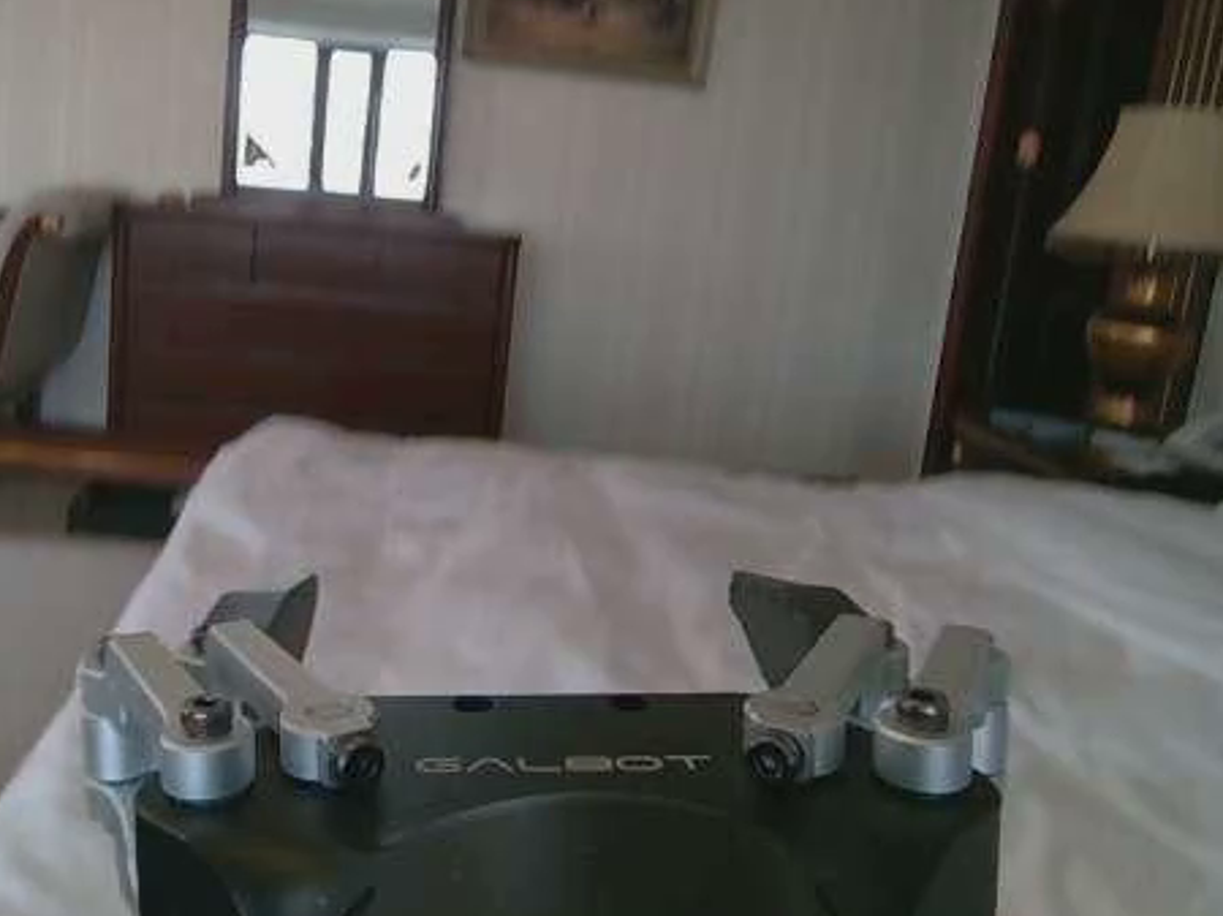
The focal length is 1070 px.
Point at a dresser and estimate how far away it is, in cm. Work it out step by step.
Pixel: (354, 316)
Opposite edges: (112, 316), (508, 330)
Apparent size = sqrt((508 - 112)^2 + (330 - 316)^2) = 396 px
Actual size ≈ 113.3 cm
Distance = focal length * actual size / apparent size = 1070 * 113.3 / 396 = 306.1 cm
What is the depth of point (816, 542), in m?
1.420
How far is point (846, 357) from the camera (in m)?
3.683
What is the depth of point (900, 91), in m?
3.543
